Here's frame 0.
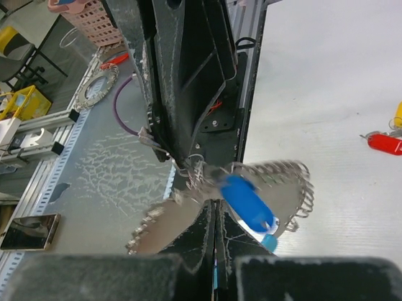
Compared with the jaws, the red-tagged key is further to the right in the image.
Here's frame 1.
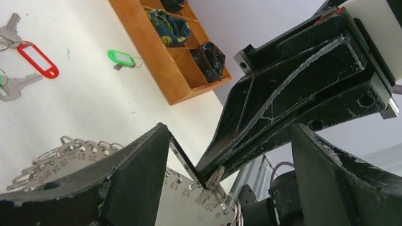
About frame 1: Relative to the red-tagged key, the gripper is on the right.
